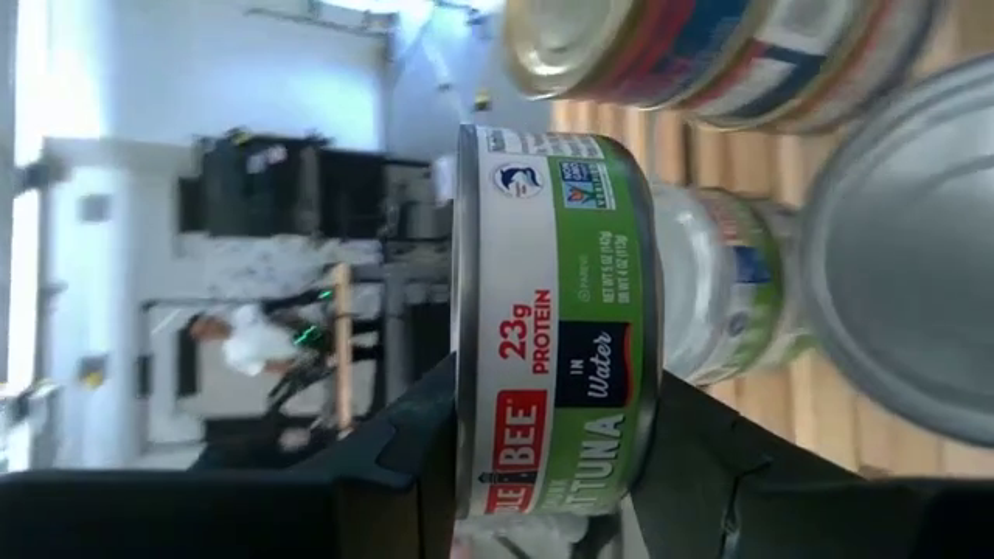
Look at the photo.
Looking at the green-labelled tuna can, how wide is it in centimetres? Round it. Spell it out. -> three centimetres
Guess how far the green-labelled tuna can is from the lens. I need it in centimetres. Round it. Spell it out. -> eight centimetres
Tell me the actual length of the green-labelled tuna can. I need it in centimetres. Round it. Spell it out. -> seven centimetres
